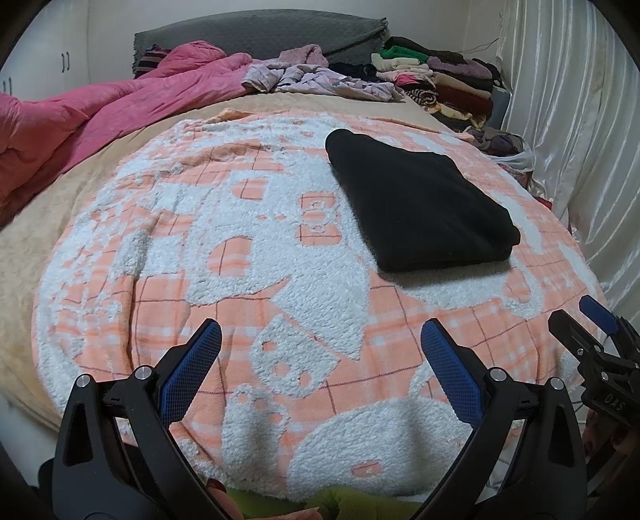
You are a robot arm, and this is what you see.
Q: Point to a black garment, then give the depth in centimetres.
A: (420,208), 23.7cm
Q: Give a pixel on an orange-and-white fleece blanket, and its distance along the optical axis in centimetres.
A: (248,248), 24.0cm
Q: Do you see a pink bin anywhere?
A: nope
